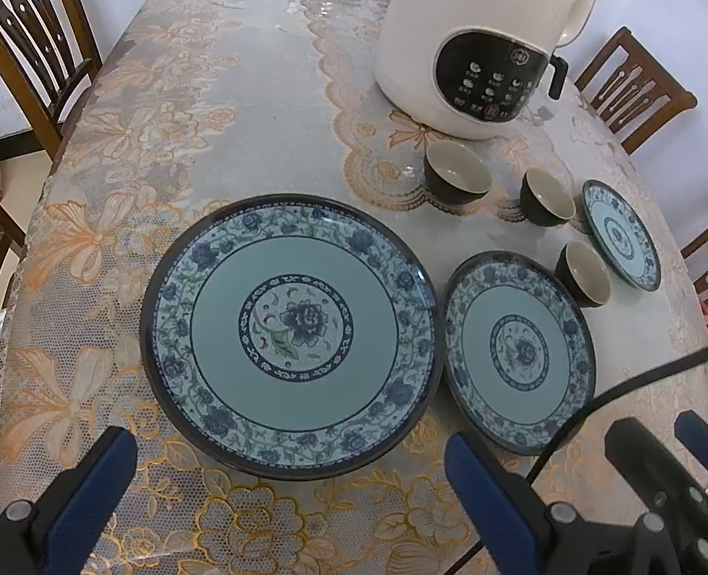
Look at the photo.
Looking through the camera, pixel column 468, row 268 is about 10 inches away.
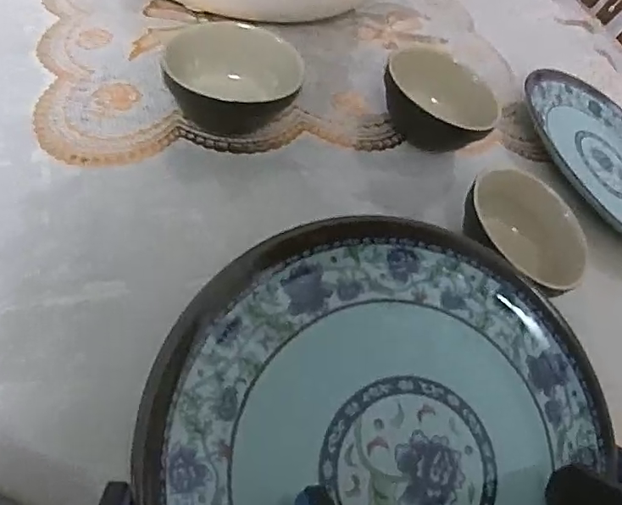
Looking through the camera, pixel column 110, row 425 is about 6 inches away.
